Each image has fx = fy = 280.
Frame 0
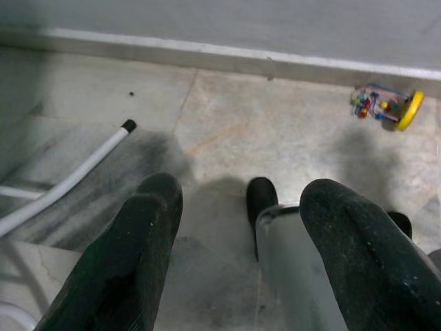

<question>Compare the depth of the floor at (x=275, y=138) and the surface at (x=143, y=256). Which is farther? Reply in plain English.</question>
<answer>The more distant is the floor at (x=275, y=138).</answer>
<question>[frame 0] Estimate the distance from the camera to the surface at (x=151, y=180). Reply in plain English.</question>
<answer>Roughly 9.1cm.</answer>
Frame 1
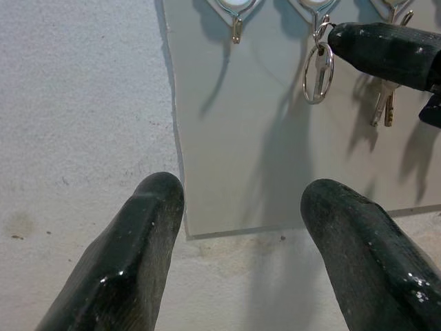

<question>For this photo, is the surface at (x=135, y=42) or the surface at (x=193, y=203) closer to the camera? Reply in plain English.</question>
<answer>That's the surface at (x=135, y=42).</answer>
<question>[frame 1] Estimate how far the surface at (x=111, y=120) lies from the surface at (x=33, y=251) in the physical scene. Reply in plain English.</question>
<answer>That's roughly 14.9cm.</answer>
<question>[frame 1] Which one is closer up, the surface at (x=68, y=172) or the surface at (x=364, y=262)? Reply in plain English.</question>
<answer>Going with the surface at (x=364, y=262).</answer>
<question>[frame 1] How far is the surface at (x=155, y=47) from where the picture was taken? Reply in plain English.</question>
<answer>Maybe 20.9cm.</answer>
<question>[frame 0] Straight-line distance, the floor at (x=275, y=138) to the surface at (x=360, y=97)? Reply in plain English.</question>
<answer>Close to 20.9cm.</answer>
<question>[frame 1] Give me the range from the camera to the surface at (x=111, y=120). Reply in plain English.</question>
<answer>About 22.5cm from the camera.</answer>
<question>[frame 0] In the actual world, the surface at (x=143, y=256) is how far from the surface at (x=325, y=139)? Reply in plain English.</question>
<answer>My estimate is 63.9cm.</answer>
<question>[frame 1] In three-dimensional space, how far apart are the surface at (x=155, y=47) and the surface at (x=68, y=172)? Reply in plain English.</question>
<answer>Roughly 12.6cm.</answer>
